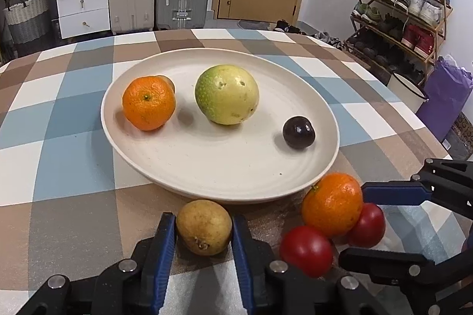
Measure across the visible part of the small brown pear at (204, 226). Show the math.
Actual size ≈ 3.0 cm
Edge pixels: (204, 199), (204, 256)
Size in pixels = 256 - 199 = 57 px
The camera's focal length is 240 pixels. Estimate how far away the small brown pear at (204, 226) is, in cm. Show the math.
Distance = focal length × actual size / size in pixels = 240 × 3.0 / 57 = 12.6 cm
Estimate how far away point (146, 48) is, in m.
0.355
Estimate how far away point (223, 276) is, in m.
0.138
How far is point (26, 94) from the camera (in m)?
0.253
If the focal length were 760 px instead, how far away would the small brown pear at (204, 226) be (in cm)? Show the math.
Distance = focal length × actual size / size in pixels = 760 × 3.0 / 57 = 40.0 cm
